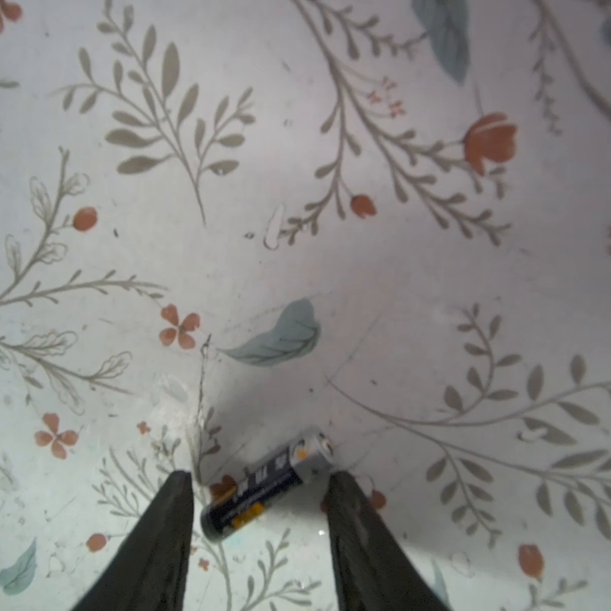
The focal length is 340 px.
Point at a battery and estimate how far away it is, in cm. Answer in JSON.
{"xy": [292, 465], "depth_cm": 9.4}
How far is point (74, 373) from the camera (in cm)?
10.4
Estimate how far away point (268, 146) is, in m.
0.086
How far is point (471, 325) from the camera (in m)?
0.085
